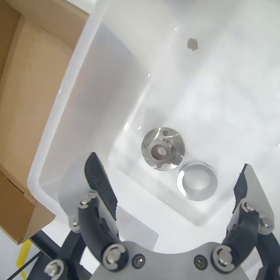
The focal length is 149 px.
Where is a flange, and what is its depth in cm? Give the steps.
Position in the image: (178, 148)
Edge pixels: (141, 149), (185, 149)
Apparent span = 185 - 141 = 44 px
Real span ≈ 5.4 cm
Distance = focal length * real span / apparent span = 149 * 5.4 / 44 = 18.3 cm
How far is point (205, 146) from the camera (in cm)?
18.5
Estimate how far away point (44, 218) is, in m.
0.253
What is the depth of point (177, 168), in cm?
20.2
